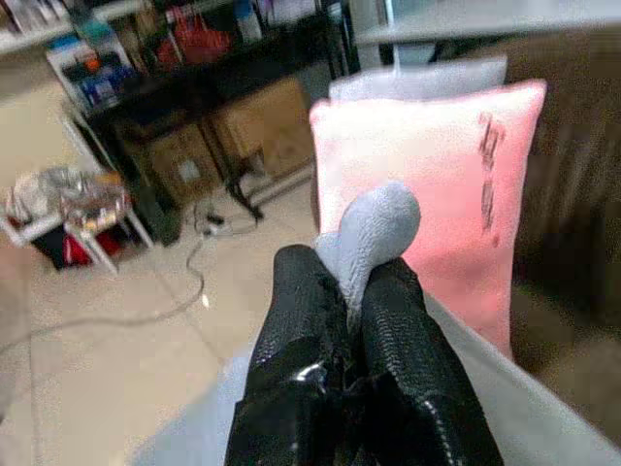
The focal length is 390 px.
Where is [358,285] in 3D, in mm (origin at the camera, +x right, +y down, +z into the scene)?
(9, 11, 74)

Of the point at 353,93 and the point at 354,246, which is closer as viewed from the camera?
the point at 354,246

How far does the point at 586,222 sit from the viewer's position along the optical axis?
547mm

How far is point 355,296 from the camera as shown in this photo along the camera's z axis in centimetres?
7.3

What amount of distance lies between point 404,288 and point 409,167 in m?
0.415

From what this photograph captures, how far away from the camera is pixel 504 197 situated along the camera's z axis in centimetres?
44.7

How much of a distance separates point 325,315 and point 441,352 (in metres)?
0.019

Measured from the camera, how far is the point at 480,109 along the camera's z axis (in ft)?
1.494

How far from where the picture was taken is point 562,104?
56.3 centimetres

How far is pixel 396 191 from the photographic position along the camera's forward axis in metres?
0.086

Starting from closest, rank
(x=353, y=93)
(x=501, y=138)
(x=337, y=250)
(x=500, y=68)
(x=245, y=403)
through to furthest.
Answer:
(x=245, y=403)
(x=337, y=250)
(x=501, y=138)
(x=500, y=68)
(x=353, y=93)

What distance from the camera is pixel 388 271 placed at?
0.077 meters

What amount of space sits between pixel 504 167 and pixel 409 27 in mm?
701

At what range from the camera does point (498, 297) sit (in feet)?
1.574

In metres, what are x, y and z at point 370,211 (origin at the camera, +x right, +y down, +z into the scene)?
(0.012, -0.004, 0.082)

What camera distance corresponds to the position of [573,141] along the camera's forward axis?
550 mm

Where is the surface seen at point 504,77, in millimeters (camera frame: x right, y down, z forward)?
(294, -229, 596)

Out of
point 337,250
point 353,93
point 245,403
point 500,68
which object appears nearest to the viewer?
point 245,403

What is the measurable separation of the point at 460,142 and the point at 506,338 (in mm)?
255

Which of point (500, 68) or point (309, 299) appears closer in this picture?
point (309, 299)

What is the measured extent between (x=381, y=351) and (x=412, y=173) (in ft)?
1.399

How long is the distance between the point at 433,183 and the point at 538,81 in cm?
29.1

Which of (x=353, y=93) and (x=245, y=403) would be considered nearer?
(x=245, y=403)
